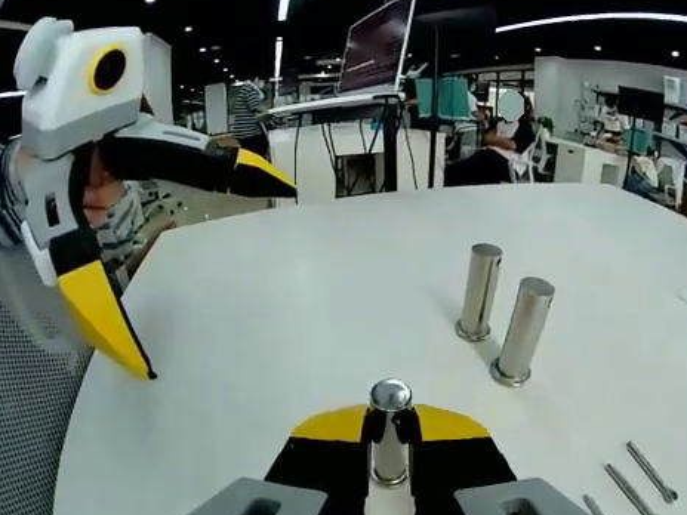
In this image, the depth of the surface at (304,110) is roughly 1.6 ft.
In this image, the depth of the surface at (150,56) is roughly 8.6 ft.
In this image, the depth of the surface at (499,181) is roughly 6.7 ft.
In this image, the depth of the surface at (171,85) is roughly 11.0 ft.
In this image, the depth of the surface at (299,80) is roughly 15.0 ft.
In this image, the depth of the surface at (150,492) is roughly 0.3 ft.
